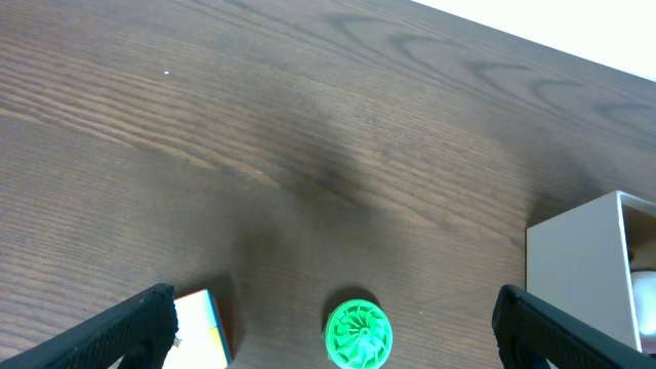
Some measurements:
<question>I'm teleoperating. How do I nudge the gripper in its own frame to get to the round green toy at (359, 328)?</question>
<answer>right: 2.2 cm; down: 13.6 cm; forward: 10.7 cm</answer>
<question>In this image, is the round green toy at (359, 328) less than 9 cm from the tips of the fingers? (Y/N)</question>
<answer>N</answer>
